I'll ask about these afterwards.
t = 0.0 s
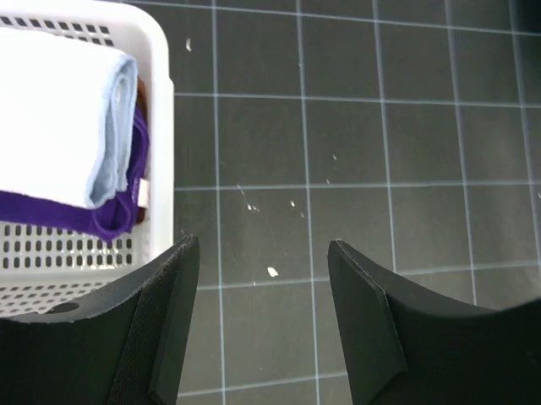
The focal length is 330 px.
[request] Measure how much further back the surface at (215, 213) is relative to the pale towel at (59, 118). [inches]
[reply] That's about 4.9 inches.
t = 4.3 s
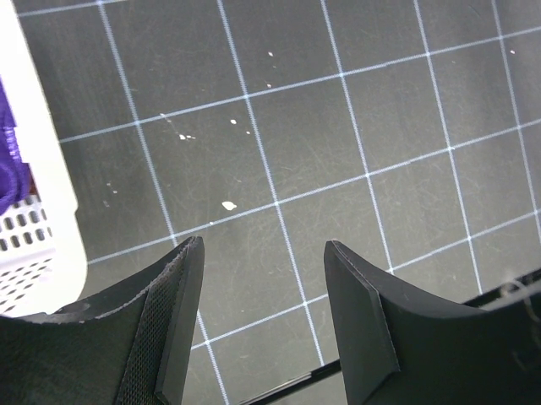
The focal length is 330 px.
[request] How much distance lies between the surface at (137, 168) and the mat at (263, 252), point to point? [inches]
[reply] It's about 5.6 inches.
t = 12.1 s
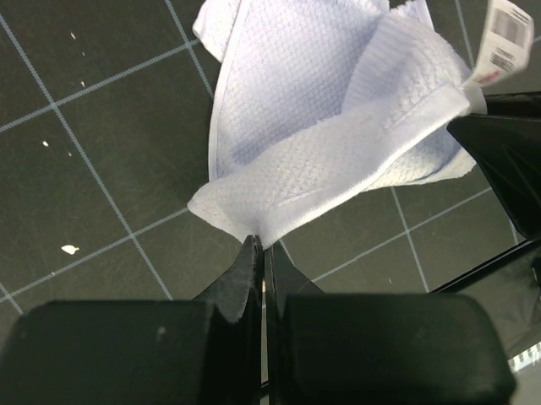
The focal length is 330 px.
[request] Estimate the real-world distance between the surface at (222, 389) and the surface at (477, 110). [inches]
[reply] ~8.0 inches
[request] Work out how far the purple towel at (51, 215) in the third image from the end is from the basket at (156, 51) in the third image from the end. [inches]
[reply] About 6.5 inches, straight-line.
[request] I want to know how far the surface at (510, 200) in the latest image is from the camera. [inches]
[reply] Around 7.2 inches.
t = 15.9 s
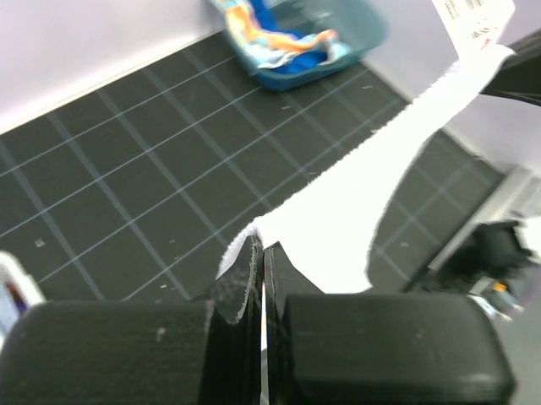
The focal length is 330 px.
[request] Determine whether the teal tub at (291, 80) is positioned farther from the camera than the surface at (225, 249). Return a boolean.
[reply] true
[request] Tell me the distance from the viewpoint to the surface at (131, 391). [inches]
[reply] Close to 1.1 inches.
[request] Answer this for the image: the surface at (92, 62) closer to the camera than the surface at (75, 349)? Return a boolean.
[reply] false
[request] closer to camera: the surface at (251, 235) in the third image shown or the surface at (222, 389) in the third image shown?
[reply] Should be the surface at (222, 389) in the third image shown.
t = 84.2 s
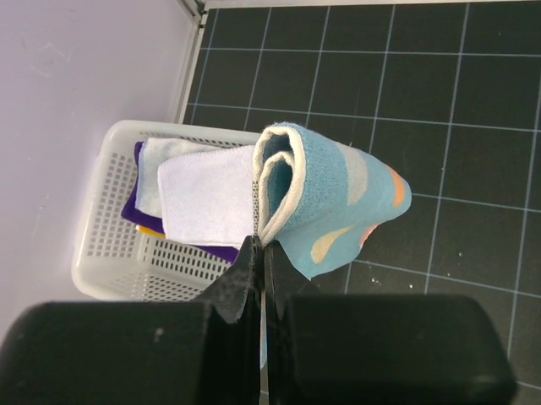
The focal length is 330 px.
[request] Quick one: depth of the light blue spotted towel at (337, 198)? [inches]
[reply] Its depth is about 5.7 inches.
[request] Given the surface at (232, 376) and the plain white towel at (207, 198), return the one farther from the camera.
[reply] It would be the plain white towel at (207, 198).
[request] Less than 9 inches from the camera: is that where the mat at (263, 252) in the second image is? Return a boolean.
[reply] false
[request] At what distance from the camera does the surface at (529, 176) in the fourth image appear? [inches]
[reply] About 29.0 inches from the camera.
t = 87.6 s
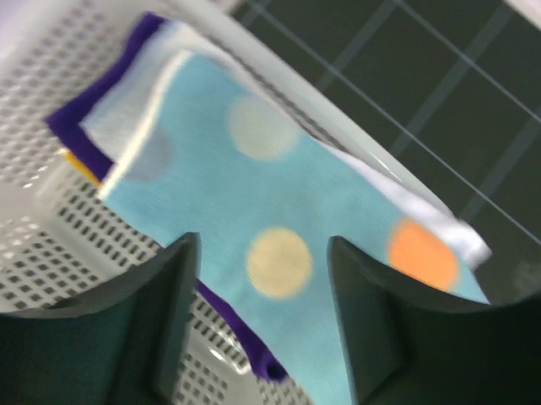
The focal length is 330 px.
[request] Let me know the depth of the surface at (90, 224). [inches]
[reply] I'd estimate 12.5 inches.
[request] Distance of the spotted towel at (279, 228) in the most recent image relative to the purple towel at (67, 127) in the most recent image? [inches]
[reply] 7.3 inches or so.
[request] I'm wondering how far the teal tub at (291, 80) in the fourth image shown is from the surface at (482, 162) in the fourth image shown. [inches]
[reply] They're about 18.4 inches apart.
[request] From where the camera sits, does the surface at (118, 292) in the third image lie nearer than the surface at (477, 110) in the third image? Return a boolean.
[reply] false
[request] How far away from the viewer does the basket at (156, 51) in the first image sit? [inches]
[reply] 10.4 inches or so.
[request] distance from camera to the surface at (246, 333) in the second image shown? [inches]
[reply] Close to 12.9 inches.
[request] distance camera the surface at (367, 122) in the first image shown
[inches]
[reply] Close to 16.2 inches.
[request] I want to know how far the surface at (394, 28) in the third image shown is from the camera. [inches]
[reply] Around 7.9 inches.
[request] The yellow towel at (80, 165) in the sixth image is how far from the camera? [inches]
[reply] Approximately 11.3 inches.
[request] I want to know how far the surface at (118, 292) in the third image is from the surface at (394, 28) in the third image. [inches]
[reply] It's about 10.8 inches.
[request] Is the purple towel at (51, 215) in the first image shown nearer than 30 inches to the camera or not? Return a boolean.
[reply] true
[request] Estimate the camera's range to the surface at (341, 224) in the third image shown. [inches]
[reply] About 11.5 inches from the camera.
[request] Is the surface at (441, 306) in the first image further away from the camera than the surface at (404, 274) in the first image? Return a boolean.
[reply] false
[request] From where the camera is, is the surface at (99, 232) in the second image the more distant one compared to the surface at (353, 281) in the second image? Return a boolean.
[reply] true
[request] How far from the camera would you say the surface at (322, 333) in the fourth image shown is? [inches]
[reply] About 1.3 inches from the camera.
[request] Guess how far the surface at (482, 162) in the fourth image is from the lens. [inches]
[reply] Roughly 29.4 inches.
